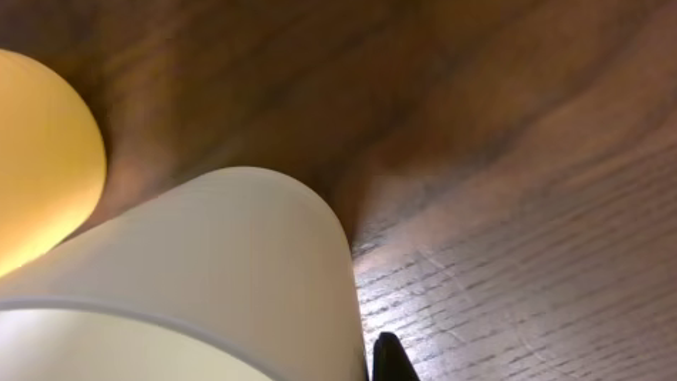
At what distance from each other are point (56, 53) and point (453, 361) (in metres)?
0.151

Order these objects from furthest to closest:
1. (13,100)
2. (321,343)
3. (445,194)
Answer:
(445,194) → (13,100) → (321,343)

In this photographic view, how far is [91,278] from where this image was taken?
61 millimetres

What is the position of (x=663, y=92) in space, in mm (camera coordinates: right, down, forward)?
(83, -25, 115)

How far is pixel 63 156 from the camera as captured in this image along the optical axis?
0.120 meters

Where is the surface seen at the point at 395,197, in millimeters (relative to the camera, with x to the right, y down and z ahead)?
(16, 2, 133)

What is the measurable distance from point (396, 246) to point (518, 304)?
0.135 feet

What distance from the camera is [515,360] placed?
0.465ft

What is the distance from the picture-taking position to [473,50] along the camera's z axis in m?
0.119

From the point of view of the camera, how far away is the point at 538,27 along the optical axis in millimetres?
115

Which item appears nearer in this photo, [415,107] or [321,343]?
[321,343]

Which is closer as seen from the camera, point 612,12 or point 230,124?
point 612,12

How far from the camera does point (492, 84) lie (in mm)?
121

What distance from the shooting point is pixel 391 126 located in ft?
0.418

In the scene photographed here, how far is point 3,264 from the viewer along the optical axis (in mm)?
101

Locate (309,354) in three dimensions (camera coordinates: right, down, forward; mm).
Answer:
(-4, 23, 66)

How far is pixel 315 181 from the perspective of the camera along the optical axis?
0.135 meters

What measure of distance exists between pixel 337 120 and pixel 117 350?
78mm

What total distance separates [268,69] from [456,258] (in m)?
0.076

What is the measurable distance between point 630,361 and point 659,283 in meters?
0.027

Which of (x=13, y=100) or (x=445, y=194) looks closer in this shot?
(x=13, y=100)

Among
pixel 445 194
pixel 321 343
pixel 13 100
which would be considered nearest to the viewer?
pixel 321 343

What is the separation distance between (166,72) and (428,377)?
0.404 ft
